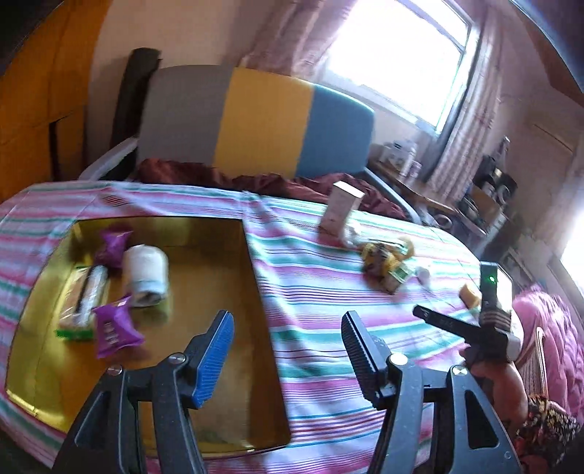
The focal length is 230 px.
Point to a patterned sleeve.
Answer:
(544,430)

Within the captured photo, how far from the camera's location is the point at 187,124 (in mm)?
763

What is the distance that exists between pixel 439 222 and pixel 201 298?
4.376ft

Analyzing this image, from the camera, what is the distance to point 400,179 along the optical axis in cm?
113.7

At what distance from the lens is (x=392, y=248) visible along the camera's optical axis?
386 mm

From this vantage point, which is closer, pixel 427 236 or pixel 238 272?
pixel 238 272

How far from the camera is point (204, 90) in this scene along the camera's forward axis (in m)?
0.710

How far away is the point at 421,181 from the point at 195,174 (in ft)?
5.461

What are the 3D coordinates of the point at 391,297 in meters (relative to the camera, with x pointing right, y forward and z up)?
(0.176, 0.348, -0.073)

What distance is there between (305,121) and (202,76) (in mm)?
512

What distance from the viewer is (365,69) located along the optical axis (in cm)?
100.9

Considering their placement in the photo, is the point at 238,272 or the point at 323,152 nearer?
the point at 238,272

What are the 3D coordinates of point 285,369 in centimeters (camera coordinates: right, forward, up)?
(-0.2, 21.1, -11.9)

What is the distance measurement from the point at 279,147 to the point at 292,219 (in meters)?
0.619

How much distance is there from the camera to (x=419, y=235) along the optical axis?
0.616 metres

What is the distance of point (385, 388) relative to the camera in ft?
0.210

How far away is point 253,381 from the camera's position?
0.193 metres

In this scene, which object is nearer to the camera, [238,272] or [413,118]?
[238,272]
